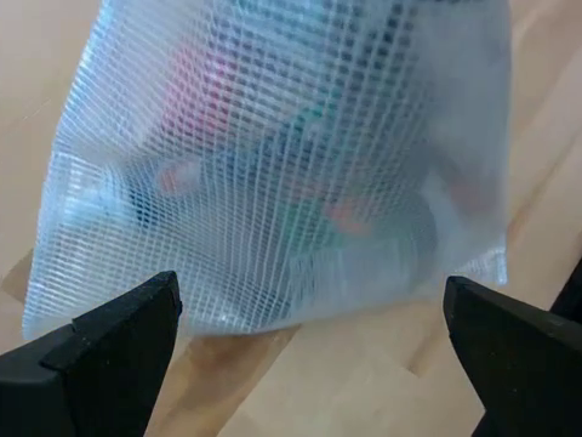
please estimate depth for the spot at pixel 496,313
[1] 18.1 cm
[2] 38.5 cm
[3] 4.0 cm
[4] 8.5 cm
[4] 8.5 cm
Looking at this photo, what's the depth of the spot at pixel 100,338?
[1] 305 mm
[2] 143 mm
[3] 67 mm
[3] 67 mm
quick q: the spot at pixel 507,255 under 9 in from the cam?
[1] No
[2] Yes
[1] No
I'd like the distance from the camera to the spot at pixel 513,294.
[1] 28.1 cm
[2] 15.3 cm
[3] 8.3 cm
[1] 28.1 cm
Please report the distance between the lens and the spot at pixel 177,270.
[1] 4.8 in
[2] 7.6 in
[2] 7.6 in
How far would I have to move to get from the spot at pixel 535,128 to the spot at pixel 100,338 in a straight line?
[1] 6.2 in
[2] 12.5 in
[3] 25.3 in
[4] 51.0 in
[2] 12.5 in
